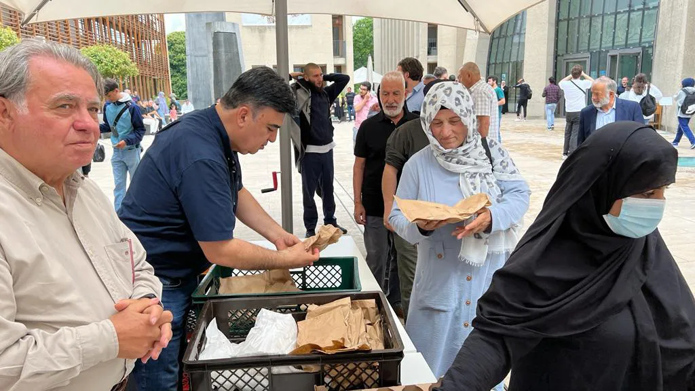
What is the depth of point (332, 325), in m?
1.56
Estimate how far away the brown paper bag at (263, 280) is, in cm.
202.7
